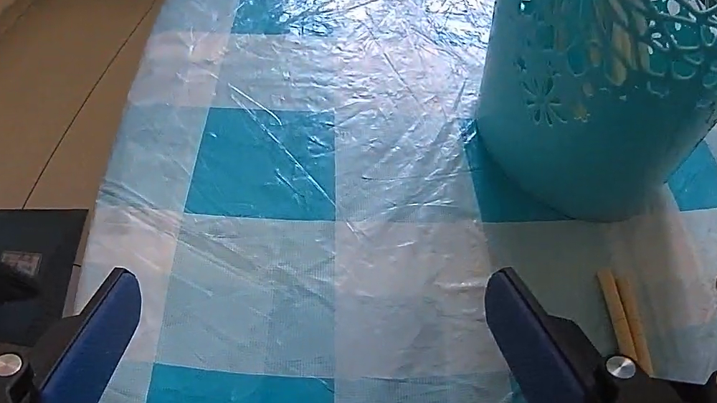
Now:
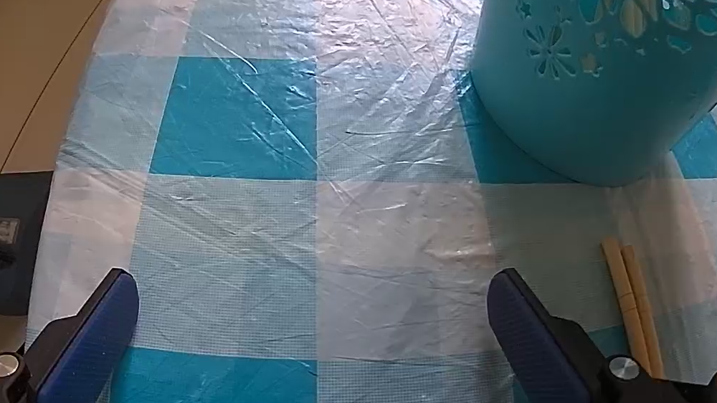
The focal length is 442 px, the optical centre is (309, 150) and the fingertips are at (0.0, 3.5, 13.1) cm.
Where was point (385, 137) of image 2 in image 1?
[397, 182]
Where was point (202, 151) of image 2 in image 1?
[232, 194]
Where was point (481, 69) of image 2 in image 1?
[485, 117]
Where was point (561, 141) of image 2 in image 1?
[557, 182]
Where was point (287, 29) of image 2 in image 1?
[308, 83]
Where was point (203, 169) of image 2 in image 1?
[233, 210]
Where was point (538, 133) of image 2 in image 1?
[537, 175]
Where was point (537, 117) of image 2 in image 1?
[535, 161]
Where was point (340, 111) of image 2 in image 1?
[356, 158]
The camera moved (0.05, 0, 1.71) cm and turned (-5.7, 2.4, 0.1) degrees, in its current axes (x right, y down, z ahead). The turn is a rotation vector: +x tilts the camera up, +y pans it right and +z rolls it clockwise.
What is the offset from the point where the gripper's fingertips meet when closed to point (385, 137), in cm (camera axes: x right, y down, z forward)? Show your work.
Match in image 1: (397, 182)
Lens distortion: small
Corrected for the turn = (397, 182) rotated by (5.7, -2.4, -0.1) degrees = (378, 138)
Disparity in x = 378 - 385 = -7 px, too small to triangulate
Estimated depth ≈ 15.2 cm
Right of the camera = (x - centre x) × depth / focal length = (385 - 309) × 15.2 / 442 = 2.6 cm
Down from the camera = (y - centre y) × depth / focal length = (137 - 150) × 15.2 / 442 = -0.4 cm
From the fingertips = (right, down, depth) - fingertips = (2.6, -0.4, 15.2) - (0.0, 3.5, 13.1) = (2.6, -3.9, 2.1) cm
Between the fingers? no
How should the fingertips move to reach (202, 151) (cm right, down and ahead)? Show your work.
Match in image 1: (232, 194)
Lens distortion: too large to triangulate
Estimated depth ≈ 14.5 cm
Right of the camera = (x - centre x) × depth / focal length = (202 - 309) × 14.5 / 442 = -3.5 cm
Down from the camera = (y - centre y) × depth / focal length = (151 - 150) × 14.5 / 442 = 0.0 cm
From the fingertips = (right, down, depth) - fingertips = (-3.5, 0.0, 14.5) - (0.0, 3.5, 13.1) = (-3.5, -3.5, 1.4) cm
Between the fingers? no
